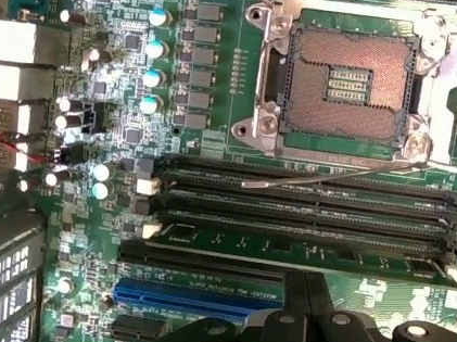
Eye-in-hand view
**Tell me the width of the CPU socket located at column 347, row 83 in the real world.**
2.3in

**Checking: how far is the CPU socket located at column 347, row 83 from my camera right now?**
8.0in

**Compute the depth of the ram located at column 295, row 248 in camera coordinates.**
7.9in

